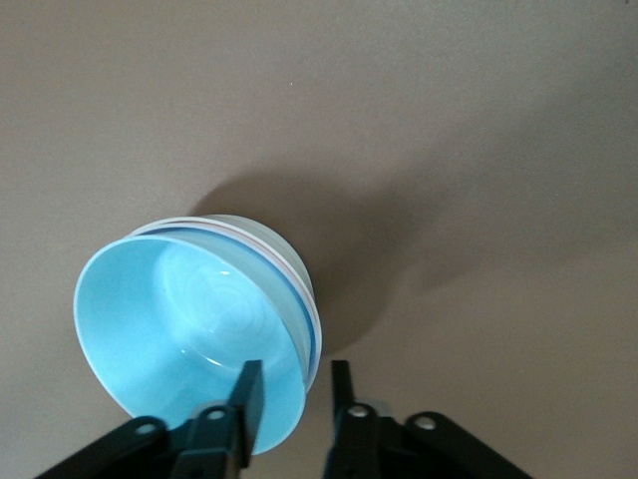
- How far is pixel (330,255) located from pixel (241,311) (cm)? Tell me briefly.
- roughly 5.9 centimetres
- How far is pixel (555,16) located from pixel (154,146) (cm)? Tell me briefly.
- roughly 20.2 centimetres
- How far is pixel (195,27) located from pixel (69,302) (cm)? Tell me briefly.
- roughly 18.9 centimetres
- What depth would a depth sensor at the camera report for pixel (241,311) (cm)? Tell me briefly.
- Somewhere near 21.8 centimetres.
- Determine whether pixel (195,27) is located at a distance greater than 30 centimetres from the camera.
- no
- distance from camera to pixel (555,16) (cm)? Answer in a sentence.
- Its depth is about 16.6 centimetres.
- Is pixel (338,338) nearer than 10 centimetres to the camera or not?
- no
